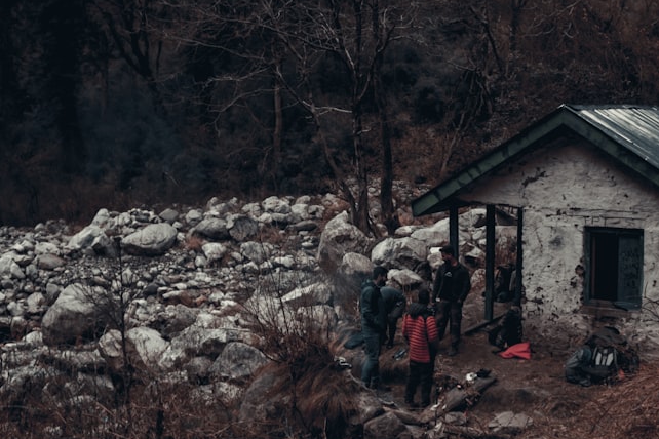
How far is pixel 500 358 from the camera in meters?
12.5

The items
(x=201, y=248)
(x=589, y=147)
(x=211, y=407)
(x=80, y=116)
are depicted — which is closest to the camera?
(x=211, y=407)

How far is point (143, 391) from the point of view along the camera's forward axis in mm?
9657

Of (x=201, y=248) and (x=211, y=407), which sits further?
(x=201, y=248)

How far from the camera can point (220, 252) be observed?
20086mm

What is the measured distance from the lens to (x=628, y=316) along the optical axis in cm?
1180

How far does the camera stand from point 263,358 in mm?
11997

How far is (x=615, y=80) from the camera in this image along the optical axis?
24126 millimetres

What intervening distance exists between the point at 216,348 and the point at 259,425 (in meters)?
3.54

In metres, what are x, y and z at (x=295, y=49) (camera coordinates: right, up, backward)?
(-0.94, 4.72, -24.50)

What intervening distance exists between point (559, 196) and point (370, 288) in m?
3.08

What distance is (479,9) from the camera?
79.8ft

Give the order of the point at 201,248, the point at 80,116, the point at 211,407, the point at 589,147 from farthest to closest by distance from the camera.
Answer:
the point at 80,116, the point at 201,248, the point at 589,147, the point at 211,407

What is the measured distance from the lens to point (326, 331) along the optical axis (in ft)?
36.4

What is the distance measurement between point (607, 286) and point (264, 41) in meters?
16.4

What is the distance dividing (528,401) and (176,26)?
797 inches

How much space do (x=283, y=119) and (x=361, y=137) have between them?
8.00 metres

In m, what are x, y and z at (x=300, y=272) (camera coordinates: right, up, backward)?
(-0.58, -1.07, -17.81)

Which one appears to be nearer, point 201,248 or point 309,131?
point 201,248

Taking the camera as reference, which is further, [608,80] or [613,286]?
[608,80]

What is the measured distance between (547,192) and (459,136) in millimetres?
12141

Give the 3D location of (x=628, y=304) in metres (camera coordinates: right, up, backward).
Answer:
(4.18, -1.18, -11.87)

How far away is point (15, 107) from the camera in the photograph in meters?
27.5
